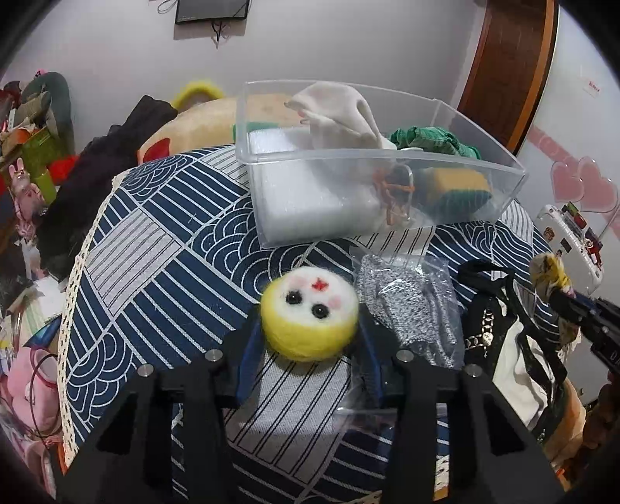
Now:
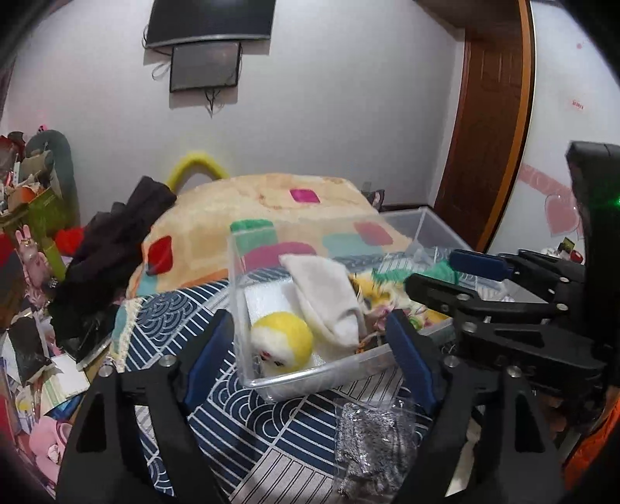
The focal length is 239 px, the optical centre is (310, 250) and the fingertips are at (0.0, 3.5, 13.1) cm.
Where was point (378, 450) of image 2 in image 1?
[415, 310]
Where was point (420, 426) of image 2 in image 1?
[460, 294]
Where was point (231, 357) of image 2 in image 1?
[225, 201]
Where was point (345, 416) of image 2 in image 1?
[365, 270]
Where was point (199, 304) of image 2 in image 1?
[195, 158]
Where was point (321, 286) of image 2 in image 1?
[328, 99]
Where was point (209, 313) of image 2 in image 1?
[205, 164]
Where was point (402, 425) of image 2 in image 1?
[439, 287]
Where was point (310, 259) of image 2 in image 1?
[317, 85]
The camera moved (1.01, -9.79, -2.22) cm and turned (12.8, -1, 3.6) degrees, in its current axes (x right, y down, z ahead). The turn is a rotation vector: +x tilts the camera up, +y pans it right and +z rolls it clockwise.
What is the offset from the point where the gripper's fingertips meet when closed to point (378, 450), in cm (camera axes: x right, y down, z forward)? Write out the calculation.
Same point in image 1: (415, 310)
Lens distortion: too large to triangulate
Depth ≈ 12.9 cm
Right of the camera ≈ 5.2 cm
Down from the camera ≈ 15.3 cm
From the fingertips = (right, down, depth) − fingertips = (5.2, 15.3, 12.9) − (0.0, 3.5, 13.1) = (5.2, 11.8, -0.2) cm
Between the fingers? no
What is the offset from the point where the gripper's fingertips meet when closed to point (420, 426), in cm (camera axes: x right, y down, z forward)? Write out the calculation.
Same point in image 1: (460, 294)
Lens distortion: too large to triangulate
Depth ≈ 15.1 cm
Right of the camera ≈ 9.6 cm
Down from the camera ≈ 15.5 cm
From the fingertips = (right, down, depth) − fingertips = (9.6, 15.5, 15.1) − (0.0, 3.5, 13.1) = (9.6, 12.0, 2.0) cm
Between the fingers? no
